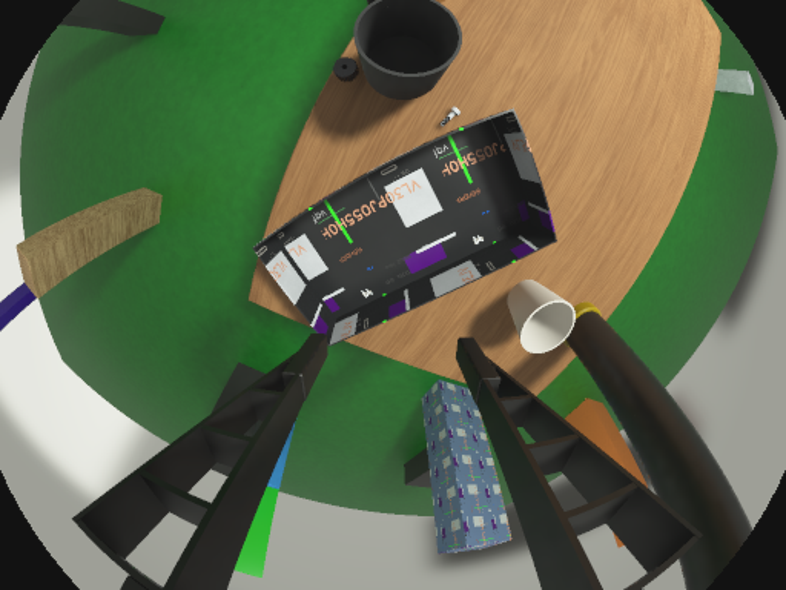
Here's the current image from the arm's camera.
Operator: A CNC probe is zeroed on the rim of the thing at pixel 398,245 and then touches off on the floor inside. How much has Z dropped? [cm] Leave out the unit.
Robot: 6.1
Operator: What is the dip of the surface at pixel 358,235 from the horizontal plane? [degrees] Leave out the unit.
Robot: 0
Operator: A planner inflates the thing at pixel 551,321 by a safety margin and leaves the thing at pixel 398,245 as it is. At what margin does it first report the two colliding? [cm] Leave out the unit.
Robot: 6.3
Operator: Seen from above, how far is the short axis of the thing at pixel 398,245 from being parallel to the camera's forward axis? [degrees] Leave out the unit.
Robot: 28
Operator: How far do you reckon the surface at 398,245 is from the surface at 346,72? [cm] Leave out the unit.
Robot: 21.7
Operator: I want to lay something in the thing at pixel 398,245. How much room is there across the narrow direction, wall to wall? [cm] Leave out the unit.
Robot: 15.1
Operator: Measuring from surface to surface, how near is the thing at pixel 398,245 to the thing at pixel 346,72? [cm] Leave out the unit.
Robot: 10.7
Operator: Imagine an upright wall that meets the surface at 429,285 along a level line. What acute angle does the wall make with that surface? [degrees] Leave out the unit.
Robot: 0
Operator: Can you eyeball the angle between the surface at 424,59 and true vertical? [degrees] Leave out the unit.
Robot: 90
